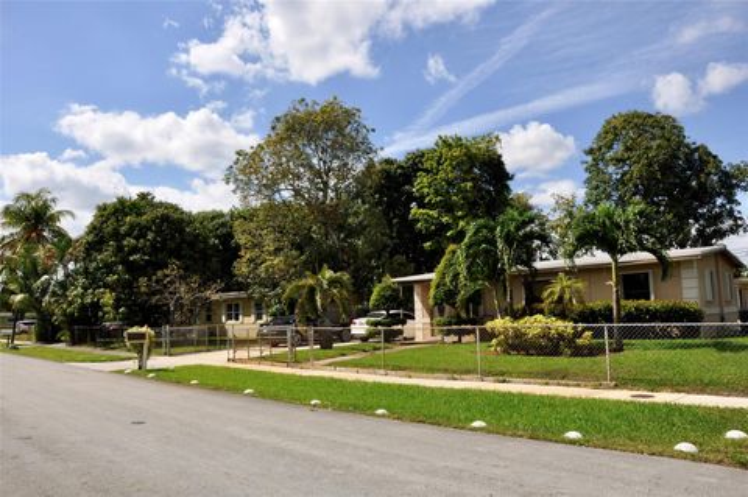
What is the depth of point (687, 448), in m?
7.705
